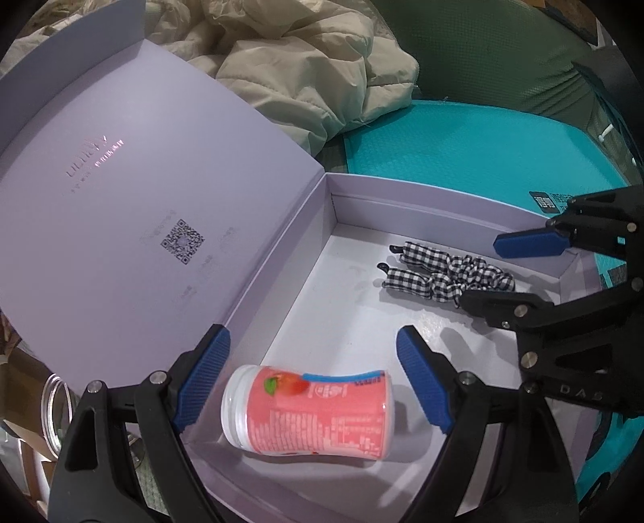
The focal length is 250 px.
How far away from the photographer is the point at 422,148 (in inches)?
11.04

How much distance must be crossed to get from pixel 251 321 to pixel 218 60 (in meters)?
0.284

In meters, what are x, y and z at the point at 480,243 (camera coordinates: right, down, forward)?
(0.129, -0.012, 0.161)

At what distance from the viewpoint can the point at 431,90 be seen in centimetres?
38.3

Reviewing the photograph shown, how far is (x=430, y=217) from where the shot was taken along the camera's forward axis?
6.71 inches

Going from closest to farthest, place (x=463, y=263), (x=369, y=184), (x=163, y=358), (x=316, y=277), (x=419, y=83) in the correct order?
(x=163, y=358) → (x=463, y=263) → (x=369, y=184) → (x=316, y=277) → (x=419, y=83)

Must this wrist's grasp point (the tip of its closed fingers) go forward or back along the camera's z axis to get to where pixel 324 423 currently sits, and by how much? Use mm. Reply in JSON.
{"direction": "back", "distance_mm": 41}

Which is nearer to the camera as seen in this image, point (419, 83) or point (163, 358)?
point (163, 358)

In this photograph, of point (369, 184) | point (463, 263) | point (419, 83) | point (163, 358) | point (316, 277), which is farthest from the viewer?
point (419, 83)

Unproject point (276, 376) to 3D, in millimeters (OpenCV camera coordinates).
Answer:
(-19, 58, 111)

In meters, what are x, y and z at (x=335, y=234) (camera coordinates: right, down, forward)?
(0.019, -0.021, 0.218)

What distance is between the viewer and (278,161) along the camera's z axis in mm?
163

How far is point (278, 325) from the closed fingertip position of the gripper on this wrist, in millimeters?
52

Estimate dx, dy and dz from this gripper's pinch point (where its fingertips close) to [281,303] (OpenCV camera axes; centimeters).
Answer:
(-2.3, -0.3, 4.1)

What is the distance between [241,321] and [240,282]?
0.076ft

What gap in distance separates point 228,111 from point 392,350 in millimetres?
202

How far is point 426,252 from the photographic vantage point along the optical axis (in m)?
0.162

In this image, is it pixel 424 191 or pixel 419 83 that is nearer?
pixel 424 191

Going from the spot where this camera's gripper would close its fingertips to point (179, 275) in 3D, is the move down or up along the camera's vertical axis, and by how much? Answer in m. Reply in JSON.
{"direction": "up", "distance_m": 0.026}

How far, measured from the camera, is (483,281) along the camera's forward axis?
134mm

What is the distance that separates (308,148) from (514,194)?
24.5 cm

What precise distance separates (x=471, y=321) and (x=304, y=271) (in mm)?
132

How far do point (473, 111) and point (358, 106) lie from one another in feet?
0.940

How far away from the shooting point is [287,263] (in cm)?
16.7

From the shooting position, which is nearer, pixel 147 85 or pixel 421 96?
pixel 147 85

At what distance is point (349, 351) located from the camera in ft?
0.514

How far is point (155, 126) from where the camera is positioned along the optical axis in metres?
0.118
